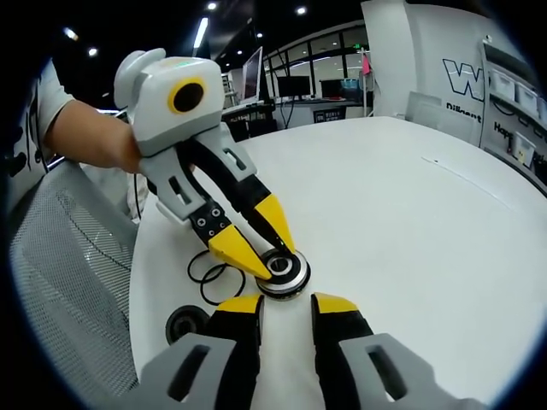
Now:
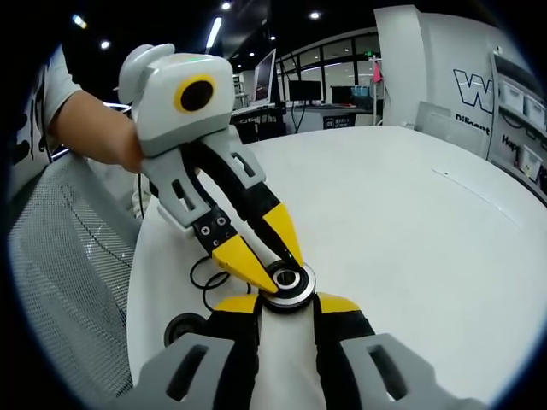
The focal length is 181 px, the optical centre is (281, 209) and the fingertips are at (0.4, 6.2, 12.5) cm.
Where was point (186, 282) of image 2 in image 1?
[184, 277]
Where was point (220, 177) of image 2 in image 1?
[214, 171]
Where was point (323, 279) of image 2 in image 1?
[321, 276]
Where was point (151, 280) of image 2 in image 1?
[151, 277]
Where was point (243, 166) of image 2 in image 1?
[235, 160]
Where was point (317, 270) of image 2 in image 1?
[312, 263]
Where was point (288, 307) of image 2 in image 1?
[282, 292]
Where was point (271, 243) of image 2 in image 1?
[264, 232]
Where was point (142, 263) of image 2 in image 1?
[142, 260]
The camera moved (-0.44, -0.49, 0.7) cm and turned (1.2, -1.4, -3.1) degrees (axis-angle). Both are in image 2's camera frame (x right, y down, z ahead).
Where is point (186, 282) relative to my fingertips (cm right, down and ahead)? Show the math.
Match in image 1: (184, 277)
Lens distortion: too large to triangulate
Estimated depth: about 14.5 cm
Right of the camera: about -9.0 cm
Down from the camera: about 6.9 cm
From the fingertips = (right, down, depth) - fingertips = (-9.0, 6.9, 14.5) - (0.4, 6.2, 12.5) = (-9.4, 0.7, 2.0) cm
Between the fingers? no
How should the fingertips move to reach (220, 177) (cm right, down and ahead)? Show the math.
Match in image 1: (214, 171)
Lens distortion: small
Without the rotation = (214, 171) rotated by (-1.2, 1.4, 3.1) degrees = (221, 172)
Shift in y = 172 - 177 = -5 px, too small to triangulate
Estimated depth: about 13.7 cm
Right of the camera: about -4.8 cm
Down from the camera: about -2.6 cm
From the fingertips = (right, down, depth) - fingertips = (-4.8, -2.6, 13.7) - (0.4, 6.2, 12.5) = (-5.2, -8.8, 1.2) cm
Between the fingers? no
